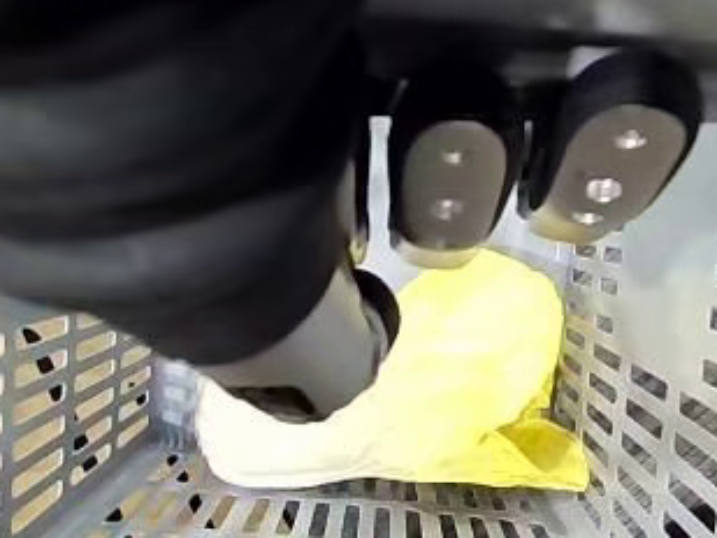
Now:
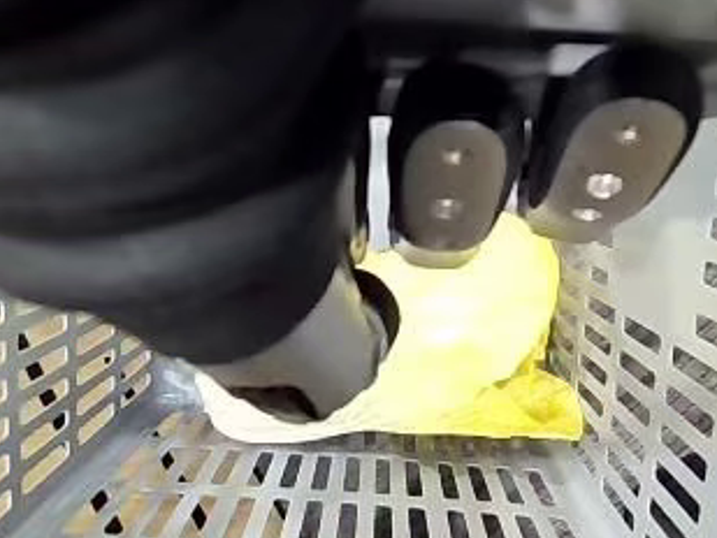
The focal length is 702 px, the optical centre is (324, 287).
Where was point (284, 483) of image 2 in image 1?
[280, 530]
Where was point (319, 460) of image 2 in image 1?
[316, 507]
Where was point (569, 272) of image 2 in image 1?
[574, 321]
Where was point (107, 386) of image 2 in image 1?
[104, 426]
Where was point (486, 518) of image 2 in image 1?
out of view
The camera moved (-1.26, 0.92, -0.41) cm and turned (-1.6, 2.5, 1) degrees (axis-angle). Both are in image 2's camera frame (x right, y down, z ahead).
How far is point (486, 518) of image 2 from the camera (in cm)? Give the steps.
Same point in image 1: out of view, so can't triangulate
Estimated depth ≈ 33.8 cm
